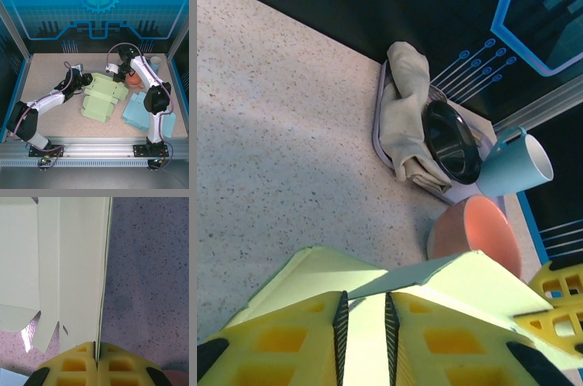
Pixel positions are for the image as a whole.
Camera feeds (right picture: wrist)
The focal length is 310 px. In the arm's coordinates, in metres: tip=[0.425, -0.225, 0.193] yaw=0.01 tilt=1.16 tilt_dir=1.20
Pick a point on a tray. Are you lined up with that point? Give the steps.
Tray: at (377, 123)
Going straight down, the gripper lands at: (198, 346)
Error right in the picture ~ 0.146 m
Error up in the picture ~ 0.277 m
Picture right, in the arm's axes = (cos(yaw), sin(yaw)) = (cos(0.01), sin(0.01)) = (1.000, 0.010)
Picture up, in the arm's axes = (-sin(yaw), cos(yaw)) = (-0.010, 1.000)
Move = error right * picture right + error up * picture up = 0.146 * (1.000, 0.010) + 0.277 * (-0.010, 1.000) = (0.143, 0.278) m
Goal = tip + move = (0.425, -0.225) + (0.143, 0.278) = (0.568, 0.053) m
Distance to move = sqrt(0.143**2 + 0.278**2) = 0.313 m
Lined up (within 0.02 m)? 0.313 >= 0.02, so no
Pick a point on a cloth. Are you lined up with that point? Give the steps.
Cloth: at (407, 105)
Going straight down, the gripper lands at: (198, 346)
Error right in the picture ~ 0.166 m
Error up in the picture ~ 0.295 m
Picture right, in the arm's axes = (cos(yaw), sin(yaw)) = (cos(0.01), sin(0.01)) = (1.000, 0.010)
Picture up, in the arm's axes = (-sin(yaw), cos(yaw)) = (-0.010, 1.000)
Move = error right * picture right + error up * picture up = 0.166 * (1.000, 0.010) + 0.295 * (-0.010, 1.000) = (0.163, 0.297) m
Goal = tip + move = (0.425, -0.225) + (0.163, 0.297) = (0.588, 0.072) m
Distance to move = sqrt(0.163**2 + 0.297**2) = 0.339 m
Lined up (within 0.02 m)? 0.339 >= 0.02, so no
